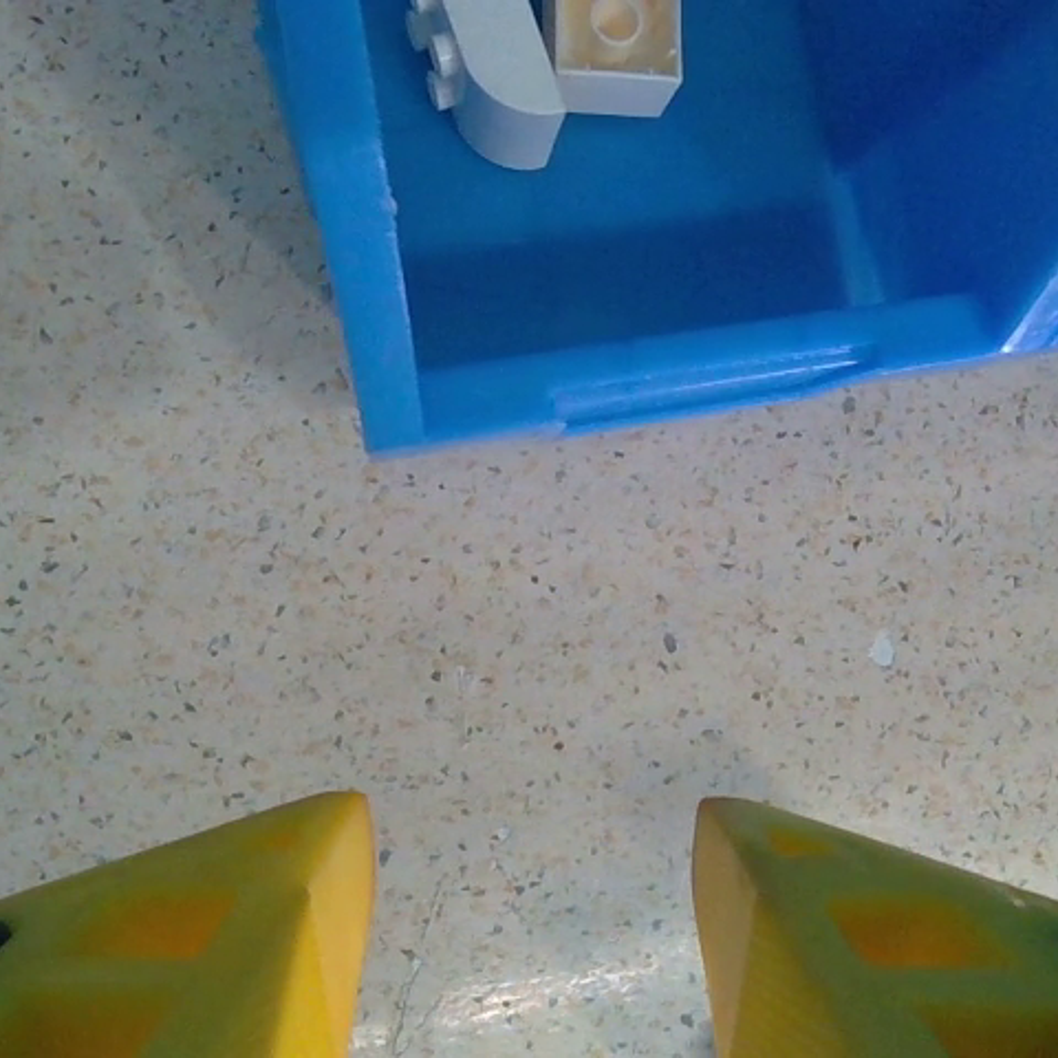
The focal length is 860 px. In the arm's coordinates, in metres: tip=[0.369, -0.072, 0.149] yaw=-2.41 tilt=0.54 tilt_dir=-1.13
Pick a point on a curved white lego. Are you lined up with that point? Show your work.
Curved white lego: pixel (492, 76)
Where the gripper would land: (447, 678)
Gap right in the picture ≈ 0.007 m
Gap up in the picture ≈ 0.142 m
Picture right, in the arm's axes = (cos(yaw), sin(yaw)) = (cos(-2.41), sin(-2.41)) = (-0.744, -0.668)
Picture up, in the arm's axes = (-sin(yaw), cos(yaw)) = (0.668, -0.744)
Move = gap right · picture right + gap up · picture up = 0.007 · (-0.744, -0.668) + 0.142 · (0.668, -0.744) = (0.090, -0.110) m
Goal = tip + move = (0.369, -0.072) + (0.090, -0.110) = (0.459, -0.182) m
Distance to move = √(0.090² + (-0.110)²) = 0.142 m
Lined up (within 0.02 m)? 0.142 ≥ 0.02, so no
